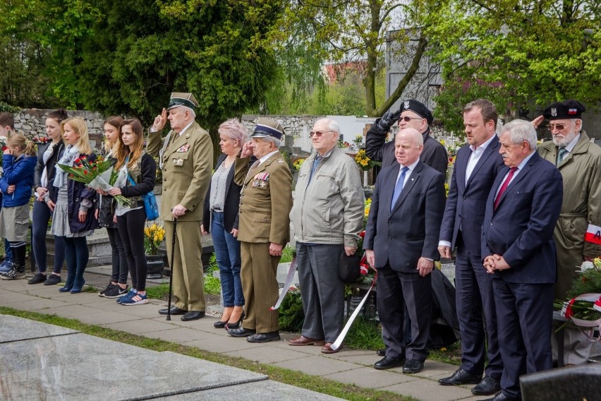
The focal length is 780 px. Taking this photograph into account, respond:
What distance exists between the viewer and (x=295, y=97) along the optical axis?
3666cm

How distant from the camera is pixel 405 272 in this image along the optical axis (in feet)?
19.9

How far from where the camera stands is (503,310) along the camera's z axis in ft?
17.4

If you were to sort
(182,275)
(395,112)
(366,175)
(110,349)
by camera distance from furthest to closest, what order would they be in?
(366,175)
(182,275)
(395,112)
(110,349)

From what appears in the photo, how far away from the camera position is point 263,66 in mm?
24484

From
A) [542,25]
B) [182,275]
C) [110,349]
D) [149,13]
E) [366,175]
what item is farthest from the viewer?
[149,13]

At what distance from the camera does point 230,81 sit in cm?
2398

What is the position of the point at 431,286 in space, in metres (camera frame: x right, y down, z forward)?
(1.08, 0.71, 6.46)

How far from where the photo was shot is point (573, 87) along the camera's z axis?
20.8 m

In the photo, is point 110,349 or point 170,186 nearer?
point 110,349

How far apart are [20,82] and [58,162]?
2953 cm

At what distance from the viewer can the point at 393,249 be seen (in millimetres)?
6141

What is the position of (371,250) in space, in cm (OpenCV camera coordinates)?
(58, 41, 641)

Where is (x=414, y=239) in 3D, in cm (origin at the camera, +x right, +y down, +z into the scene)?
(89, 31, 611)

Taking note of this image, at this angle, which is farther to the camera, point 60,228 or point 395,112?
point 60,228

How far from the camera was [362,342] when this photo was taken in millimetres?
6957

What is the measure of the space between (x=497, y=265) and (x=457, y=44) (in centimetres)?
1784

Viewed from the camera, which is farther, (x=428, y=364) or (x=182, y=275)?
(x=182, y=275)

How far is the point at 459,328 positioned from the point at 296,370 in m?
1.38

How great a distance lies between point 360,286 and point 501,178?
84.7 inches

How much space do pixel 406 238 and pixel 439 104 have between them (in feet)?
63.2

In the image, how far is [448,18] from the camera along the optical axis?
21.0 m

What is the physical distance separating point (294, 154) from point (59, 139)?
18058mm
